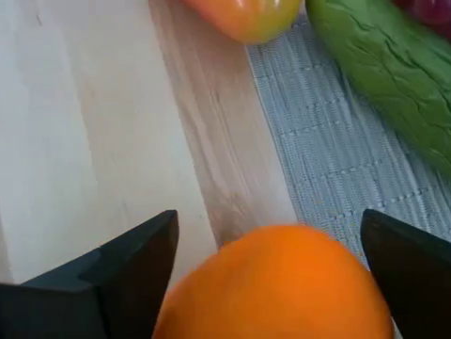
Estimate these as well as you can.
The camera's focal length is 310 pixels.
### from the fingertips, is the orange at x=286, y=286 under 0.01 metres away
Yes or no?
no

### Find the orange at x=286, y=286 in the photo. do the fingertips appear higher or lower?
higher

